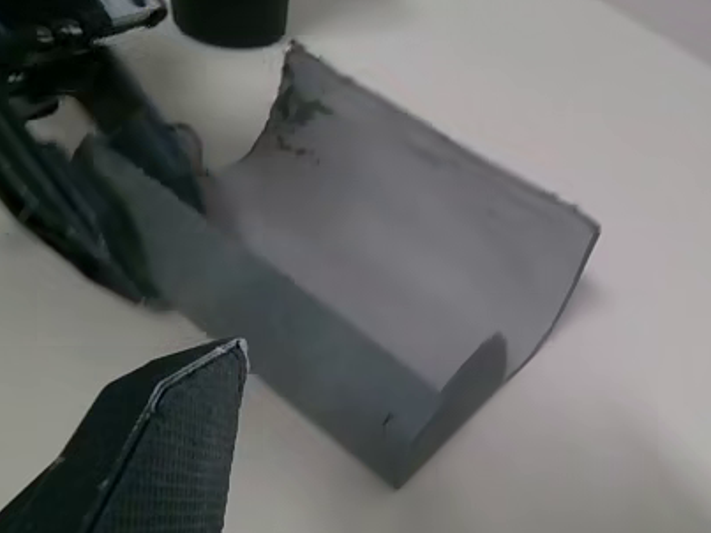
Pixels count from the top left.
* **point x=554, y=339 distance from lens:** 9.7 in
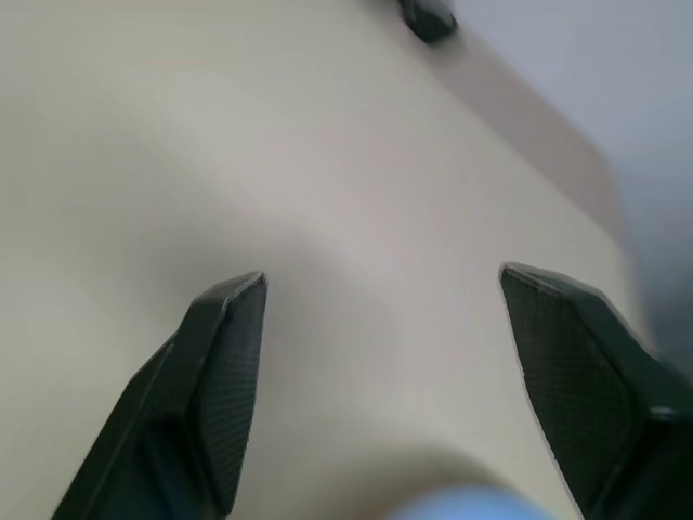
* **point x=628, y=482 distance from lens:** 2.4 in
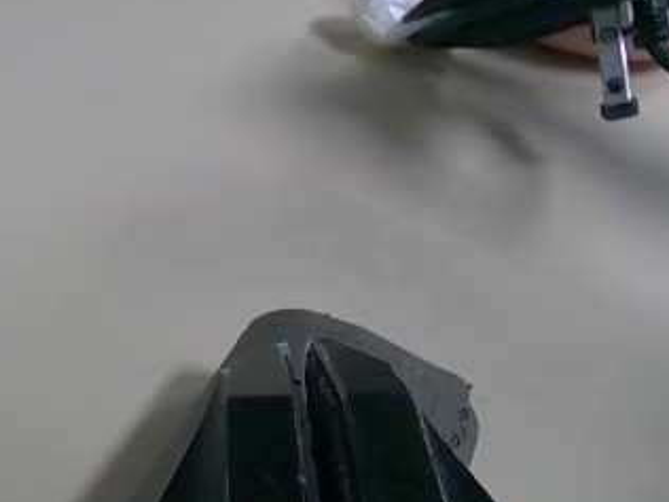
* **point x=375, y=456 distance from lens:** 2.8 in
